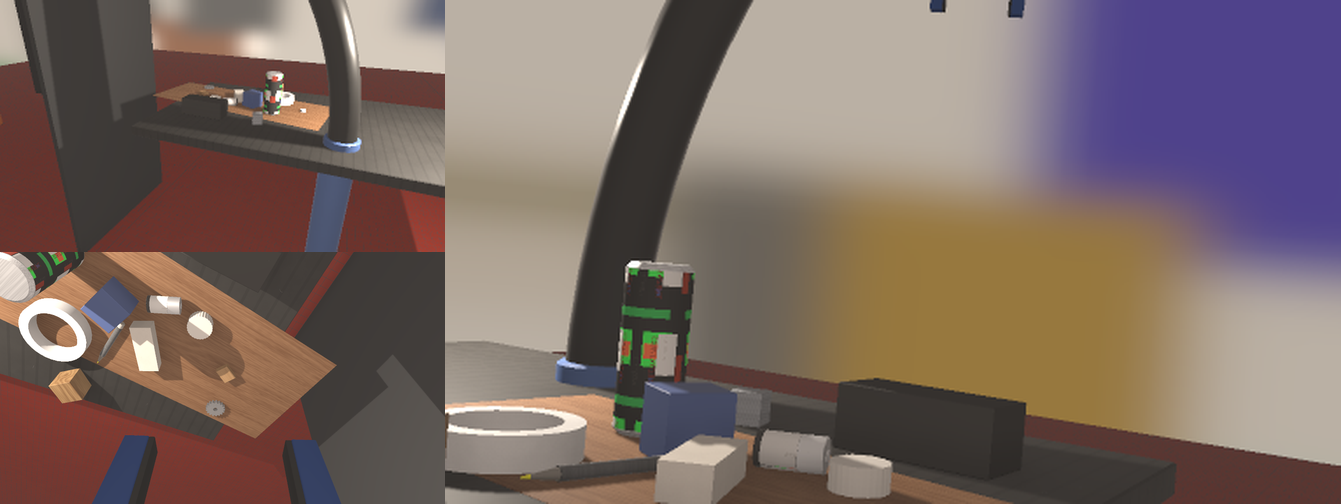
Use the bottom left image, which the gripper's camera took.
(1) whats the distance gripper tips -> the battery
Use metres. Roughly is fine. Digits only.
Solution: 0.35
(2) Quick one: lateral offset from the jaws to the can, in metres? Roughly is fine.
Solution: 0.20 to the left
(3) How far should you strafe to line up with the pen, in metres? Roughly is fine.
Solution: 0.20 to the left
